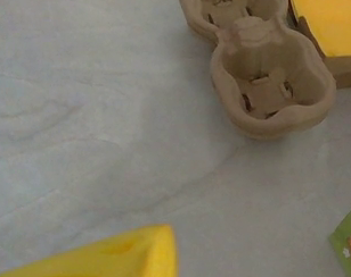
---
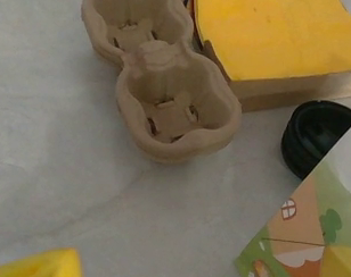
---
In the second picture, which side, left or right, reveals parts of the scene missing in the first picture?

Right.

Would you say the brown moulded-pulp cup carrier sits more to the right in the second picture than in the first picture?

No.

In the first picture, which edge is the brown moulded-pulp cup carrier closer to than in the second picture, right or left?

Right.

